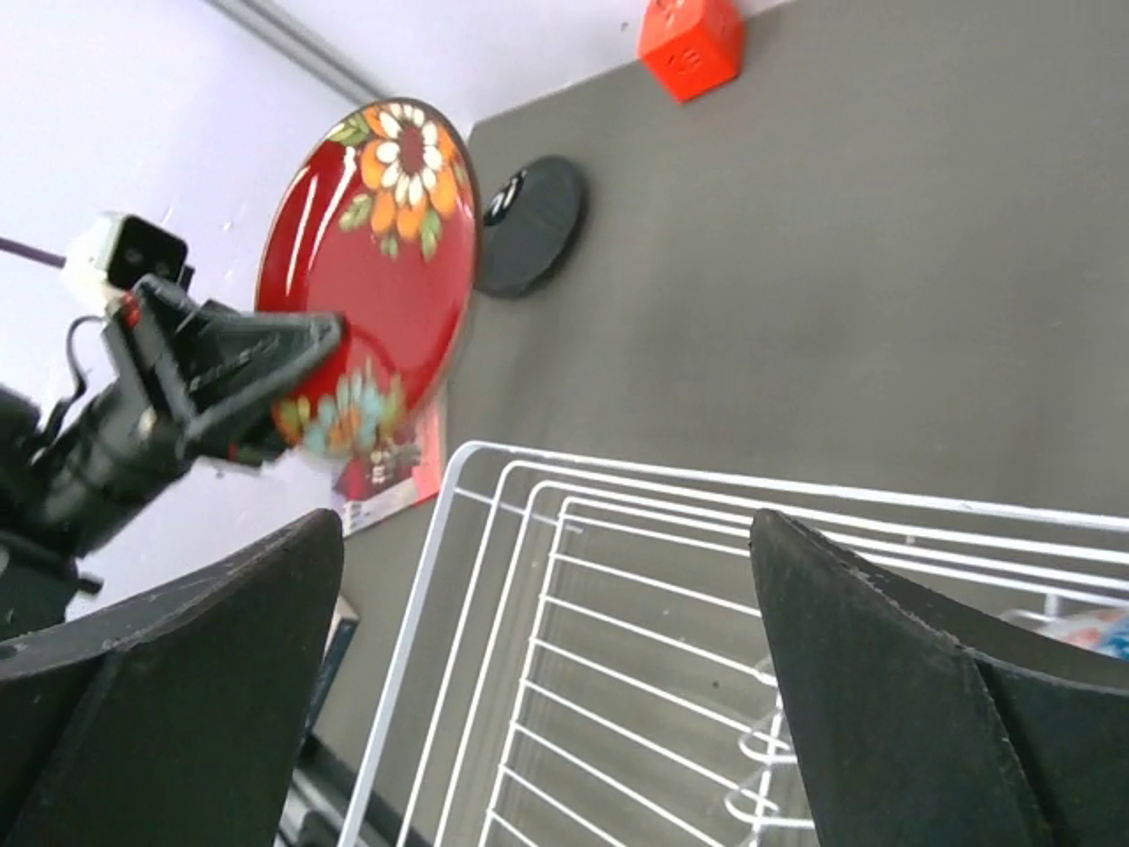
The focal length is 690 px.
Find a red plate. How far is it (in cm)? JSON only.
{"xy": [374, 233], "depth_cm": 31.3}
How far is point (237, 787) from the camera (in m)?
0.098
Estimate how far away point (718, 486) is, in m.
0.446
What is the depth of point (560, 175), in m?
0.652
